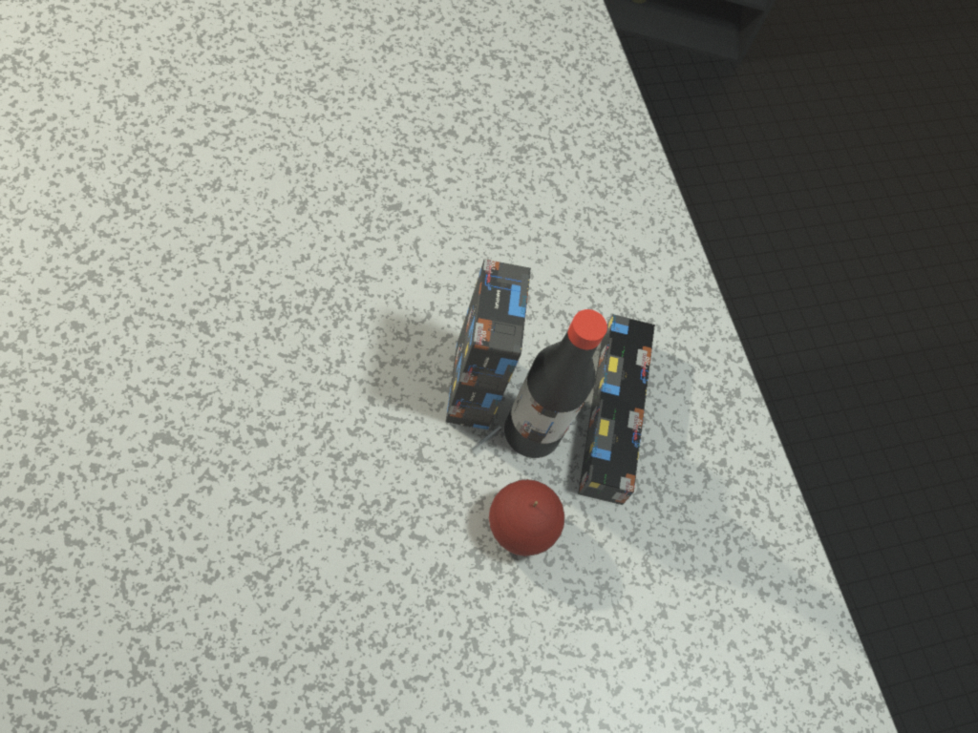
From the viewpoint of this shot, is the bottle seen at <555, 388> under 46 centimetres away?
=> nope
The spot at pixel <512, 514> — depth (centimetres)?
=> 100.6 centimetres
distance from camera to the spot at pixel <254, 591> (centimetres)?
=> 99.5 centimetres
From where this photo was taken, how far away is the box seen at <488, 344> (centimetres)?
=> 95.5 centimetres
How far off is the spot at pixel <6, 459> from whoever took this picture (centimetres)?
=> 100.9 centimetres
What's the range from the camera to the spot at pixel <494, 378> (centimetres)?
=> 100.5 centimetres
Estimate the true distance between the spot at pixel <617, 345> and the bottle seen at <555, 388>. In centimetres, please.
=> 18.2 centimetres
